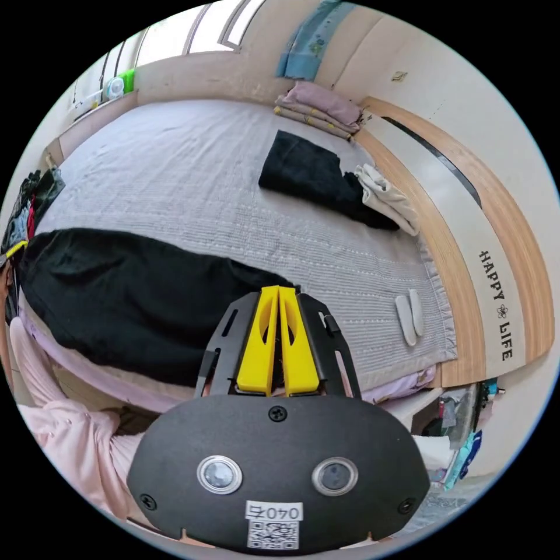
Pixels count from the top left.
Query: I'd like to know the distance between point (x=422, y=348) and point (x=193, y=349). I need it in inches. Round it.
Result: It's about 29 in.
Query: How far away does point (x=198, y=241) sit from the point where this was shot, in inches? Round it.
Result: I'd say 16 in.
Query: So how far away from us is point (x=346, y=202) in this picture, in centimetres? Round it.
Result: Depth: 56 cm.
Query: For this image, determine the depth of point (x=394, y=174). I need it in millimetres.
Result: Somewhere near 790 mm.
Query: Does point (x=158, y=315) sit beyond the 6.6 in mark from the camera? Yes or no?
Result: yes
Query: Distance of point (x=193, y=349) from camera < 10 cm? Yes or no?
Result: no
